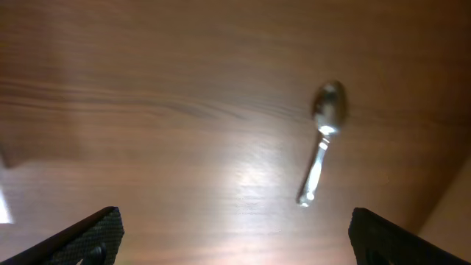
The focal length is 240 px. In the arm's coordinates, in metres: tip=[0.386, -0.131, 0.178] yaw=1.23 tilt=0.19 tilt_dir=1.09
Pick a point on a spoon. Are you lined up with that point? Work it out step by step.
Spoon: at (331, 101)
Where the gripper would land: (201, 89)
Gap right in the image ≈ 0.158 m
Gap up in the image ≈ -0.023 m
Image right, in the arm's axes = (cos(yaw), sin(yaw)) = (cos(1.23), sin(1.23)) = (0.334, 0.942)
Image up, in the arm's axes = (-sin(yaw), cos(yaw)) = (-0.942, 0.334)
Move = gap right × image right + gap up × image up = 0.158 × (0.334, 0.942) + (-0.023) × (-0.942, 0.334) = (0.074, 0.141) m
New position = tip + move = (0.386, -0.131) + (0.074, 0.141) = (0.460, 0.010) m
Distance to move = √(0.074² + 0.141²) = 0.159 m
Lined up (within 0.02 m)? 0.159 ≥ 0.02, so no
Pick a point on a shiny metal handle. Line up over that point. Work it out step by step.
Shiny metal handle: at (306, 194)
Where the gripper would land: (201, 89)
Gap right in the image ≈ 0.147 m
Gap up in the image ≈ -0.169 m
Image right, in the arm's axes = (cos(yaw), sin(yaw)) = (cos(1.23), sin(1.23)) = (0.334, 0.942)
Image up, in the arm's axes = (-sin(yaw), cos(yaw)) = (-0.942, 0.334)
Move = gap right × image right + gap up × image up = 0.147 × (0.334, 0.942) + (-0.169) × (-0.942, 0.334) = (0.208, 0.082) m
New position = tip + move = (0.386, -0.131) + (0.208, 0.082) = (0.594, -0.049) m
Distance to move = √(0.208² + 0.082²) = 0.224 m
Lined up already (within 0.02 m)? 0.224 ≥ 0.02, so no
